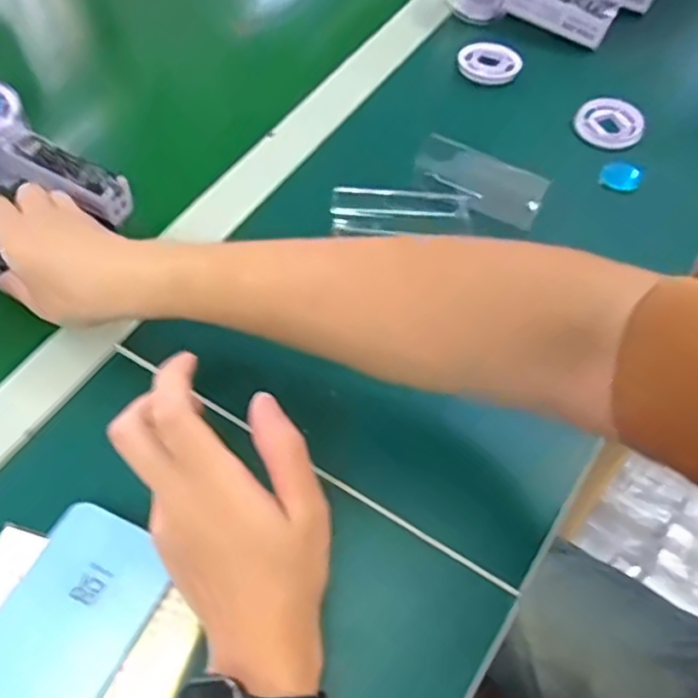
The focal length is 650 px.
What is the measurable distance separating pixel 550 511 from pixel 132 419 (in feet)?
0.945

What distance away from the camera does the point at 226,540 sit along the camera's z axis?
0.914ft

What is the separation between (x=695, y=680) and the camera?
472mm

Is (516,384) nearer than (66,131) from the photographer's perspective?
Yes

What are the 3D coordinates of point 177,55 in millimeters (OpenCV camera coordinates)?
(-614, -1023, 2427)

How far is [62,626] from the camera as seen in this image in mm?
319

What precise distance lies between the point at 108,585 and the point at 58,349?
175 millimetres

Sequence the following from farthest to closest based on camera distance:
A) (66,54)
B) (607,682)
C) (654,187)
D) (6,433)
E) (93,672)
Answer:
(66,54) → (654,187) → (607,682) → (6,433) → (93,672)

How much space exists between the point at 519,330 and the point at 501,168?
0.231 meters

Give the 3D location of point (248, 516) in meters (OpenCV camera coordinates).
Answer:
(-0.045, 0.074, 0.279)

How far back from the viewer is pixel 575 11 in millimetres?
630

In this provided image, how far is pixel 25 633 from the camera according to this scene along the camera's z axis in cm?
31.4

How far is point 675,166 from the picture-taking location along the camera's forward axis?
0.743m

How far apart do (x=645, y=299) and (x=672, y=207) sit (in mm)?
529

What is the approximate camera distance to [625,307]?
0.288 metres

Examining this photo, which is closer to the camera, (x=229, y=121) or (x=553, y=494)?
(x=553, y=494)

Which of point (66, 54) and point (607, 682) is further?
point (66, 54)

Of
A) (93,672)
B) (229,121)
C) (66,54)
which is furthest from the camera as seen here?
(229,121)

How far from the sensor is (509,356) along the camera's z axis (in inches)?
12.30

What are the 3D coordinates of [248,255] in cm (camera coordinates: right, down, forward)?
(-5.4, -4.8, 35.4)

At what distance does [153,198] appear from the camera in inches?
103.89

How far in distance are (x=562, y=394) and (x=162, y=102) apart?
250.6cm

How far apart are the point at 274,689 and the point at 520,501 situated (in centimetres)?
23.3
